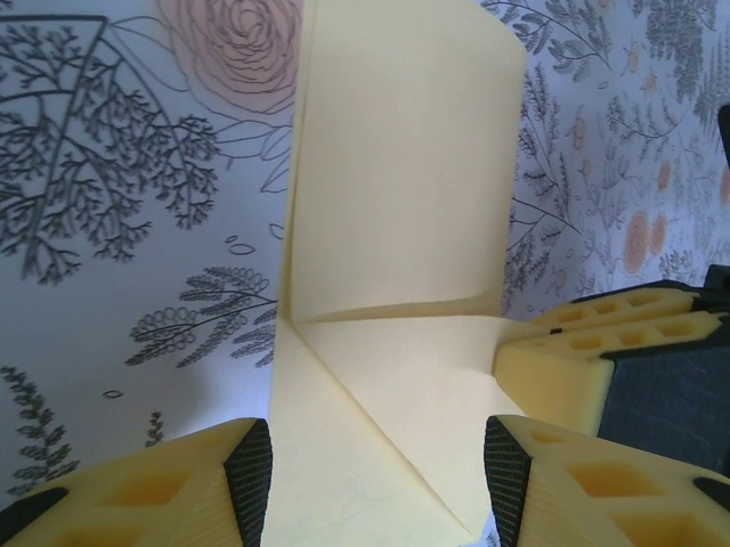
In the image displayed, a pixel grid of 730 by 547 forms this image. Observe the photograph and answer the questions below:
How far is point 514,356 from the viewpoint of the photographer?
5.77 inches

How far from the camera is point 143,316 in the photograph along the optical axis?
0.090 m

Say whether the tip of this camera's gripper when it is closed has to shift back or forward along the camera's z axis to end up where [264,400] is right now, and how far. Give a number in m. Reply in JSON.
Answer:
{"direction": "forward", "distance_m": 0.018}

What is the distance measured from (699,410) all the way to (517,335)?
57 mm

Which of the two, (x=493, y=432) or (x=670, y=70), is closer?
(x=493, y=432)

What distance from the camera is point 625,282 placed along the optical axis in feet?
0.882

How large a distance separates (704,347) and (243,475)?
0.381 feet

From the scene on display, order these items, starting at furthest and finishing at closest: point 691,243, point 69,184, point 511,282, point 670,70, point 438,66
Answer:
1. point 691,243
2. point 670,70
3. point 511,282
4. point 438,66
5. point 69,184

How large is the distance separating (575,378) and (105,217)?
0.403ft

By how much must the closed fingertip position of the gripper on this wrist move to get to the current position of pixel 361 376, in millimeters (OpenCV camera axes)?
(-4, -4, 39)

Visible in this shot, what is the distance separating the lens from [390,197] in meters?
0.130

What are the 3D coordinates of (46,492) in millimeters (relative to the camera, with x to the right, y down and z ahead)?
(-46, 31, 63)

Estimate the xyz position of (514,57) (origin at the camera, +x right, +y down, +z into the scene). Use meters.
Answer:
(0.053, -0.079, 0.161)

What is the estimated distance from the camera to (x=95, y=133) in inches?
3.15

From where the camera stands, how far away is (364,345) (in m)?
0.131

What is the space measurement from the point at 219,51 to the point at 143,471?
0.081m

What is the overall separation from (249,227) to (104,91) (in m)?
0.038

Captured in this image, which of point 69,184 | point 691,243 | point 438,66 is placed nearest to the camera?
point 69,184

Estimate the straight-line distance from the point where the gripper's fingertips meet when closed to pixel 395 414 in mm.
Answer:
53

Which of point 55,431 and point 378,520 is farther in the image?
point 378,520

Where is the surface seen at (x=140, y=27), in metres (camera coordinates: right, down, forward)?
(-0.043, -0.046, 0.082)

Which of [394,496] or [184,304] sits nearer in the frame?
[184,304]

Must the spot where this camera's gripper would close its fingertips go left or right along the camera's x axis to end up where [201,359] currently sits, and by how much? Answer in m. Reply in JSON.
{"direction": "left", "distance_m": 0.039}

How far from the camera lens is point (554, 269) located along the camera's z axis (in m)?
0.205

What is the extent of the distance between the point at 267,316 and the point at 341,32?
0.241 feet

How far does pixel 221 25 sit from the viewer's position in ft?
0.301

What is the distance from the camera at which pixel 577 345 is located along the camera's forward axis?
0.455 feet
